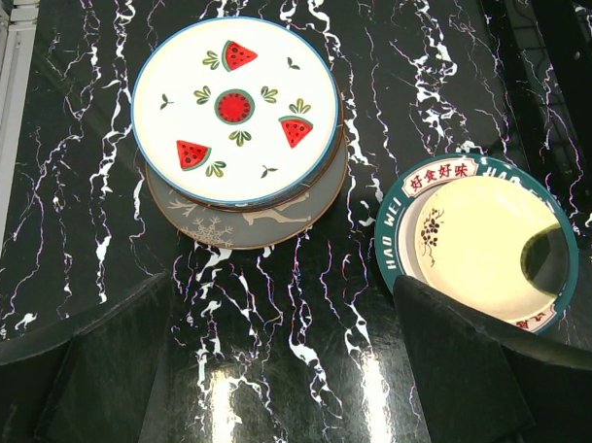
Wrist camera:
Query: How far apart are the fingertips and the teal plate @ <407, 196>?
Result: 29 cm
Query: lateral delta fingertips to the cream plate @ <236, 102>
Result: Left 6 cm
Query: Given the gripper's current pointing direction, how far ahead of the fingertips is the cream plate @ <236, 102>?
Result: 28 cm
